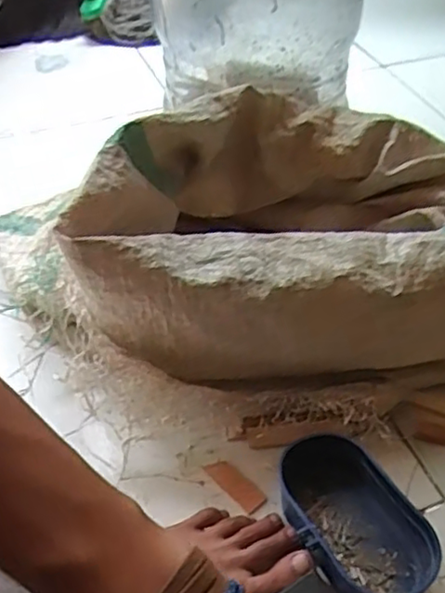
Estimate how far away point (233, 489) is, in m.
0.578
